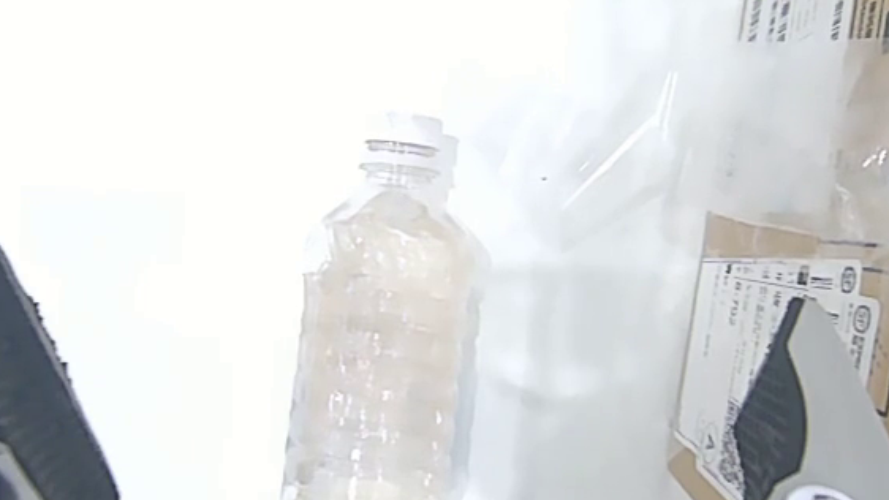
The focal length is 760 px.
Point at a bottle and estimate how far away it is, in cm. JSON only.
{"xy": [389, 315], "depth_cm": 26.3}
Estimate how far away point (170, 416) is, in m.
0.29
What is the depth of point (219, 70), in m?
0.27
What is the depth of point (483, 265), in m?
0.28
